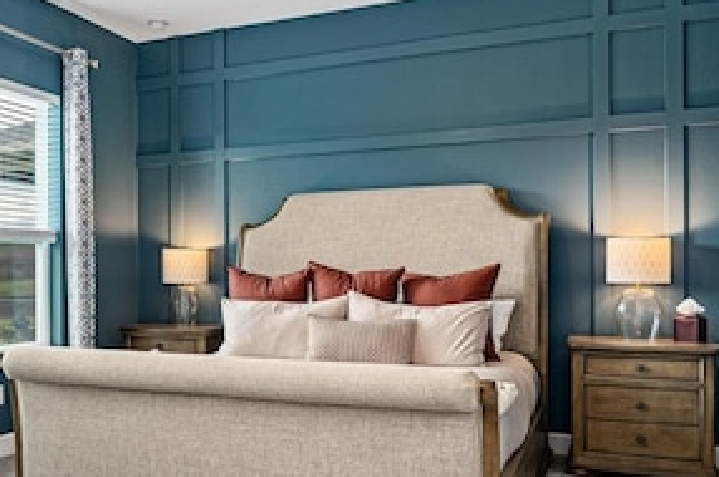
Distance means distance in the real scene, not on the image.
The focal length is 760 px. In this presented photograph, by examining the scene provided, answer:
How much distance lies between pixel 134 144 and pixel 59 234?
115cm

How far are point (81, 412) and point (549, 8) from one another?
364 cm

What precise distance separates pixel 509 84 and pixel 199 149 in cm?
223

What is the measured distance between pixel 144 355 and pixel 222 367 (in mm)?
380

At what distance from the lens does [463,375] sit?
92.8 inches

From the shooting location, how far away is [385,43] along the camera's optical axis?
17.0ft

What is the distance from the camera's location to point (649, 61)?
4695mm

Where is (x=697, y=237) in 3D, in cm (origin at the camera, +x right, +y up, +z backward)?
(186, 0, -458)

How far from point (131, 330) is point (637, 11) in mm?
3717

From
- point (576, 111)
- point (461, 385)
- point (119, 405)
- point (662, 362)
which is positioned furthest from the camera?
point (576, 111)

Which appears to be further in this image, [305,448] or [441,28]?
[441,28]

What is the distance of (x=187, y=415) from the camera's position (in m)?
2.71

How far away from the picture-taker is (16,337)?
4.64 metres

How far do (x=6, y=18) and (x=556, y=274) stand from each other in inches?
145

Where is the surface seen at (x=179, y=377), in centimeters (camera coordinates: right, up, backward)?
(-65, -50, -265)

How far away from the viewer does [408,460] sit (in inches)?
97.0

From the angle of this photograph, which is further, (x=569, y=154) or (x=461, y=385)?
(x=569, y=154)

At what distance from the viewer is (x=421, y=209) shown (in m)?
4.86

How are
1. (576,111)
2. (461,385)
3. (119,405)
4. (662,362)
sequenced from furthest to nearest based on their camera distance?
(576,111) > (662,362) > (119,405) > (461,385)

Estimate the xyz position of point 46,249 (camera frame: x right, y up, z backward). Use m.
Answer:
(-2.10, -0.08, -4.89)

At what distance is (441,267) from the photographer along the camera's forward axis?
4.76 metres

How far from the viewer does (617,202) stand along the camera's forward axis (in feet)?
15.5

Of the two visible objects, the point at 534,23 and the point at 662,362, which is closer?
the point at 662,362
